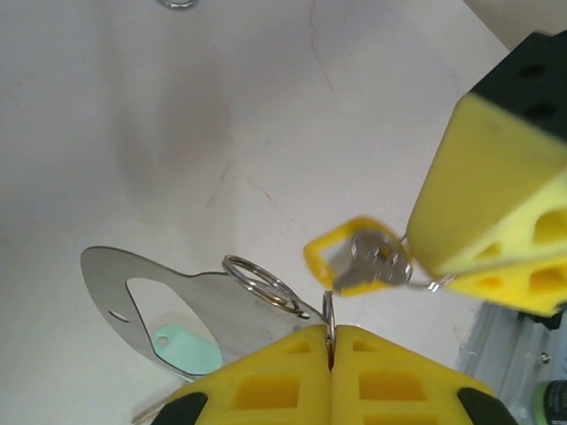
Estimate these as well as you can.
**Question:** Should you shift left or right to be lined up with the pale green tag at pixel column 187, row 347?
**Answer:** left

**Question:** Say whether I should move up or down, in my camera's view, to point at the pale green tag at pixel column 187, row 347.
**Answer:** down

**Question:** Would the hand remain short of the pale green tag at pixel column 187, row 347 following a 20 centimetres forward move along its axis? Reply YES or NO.
**Answer:** NO

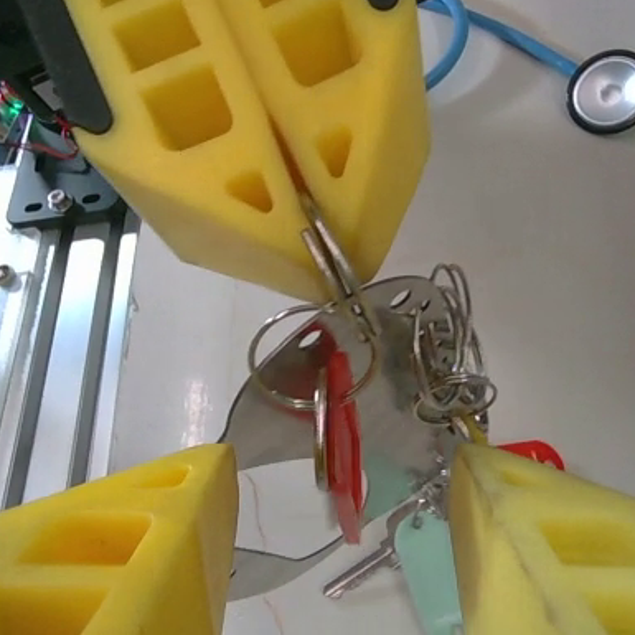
**Question:** Should you shift left or right to be lined up with the pale green tag at pixel column 431, row 578?
**Answer:** right

**Question:** Say whether I should move up or down, in my camera's view, to point at the pale green tag at pixel column 431, row 578.
**Answer:** down

**Question:** Would the hand remain short of the pale green tag at pixel column 431, row 578 following a 15 centimetres forward move along its axis? Reply YES or NO.
**Answer:** NO

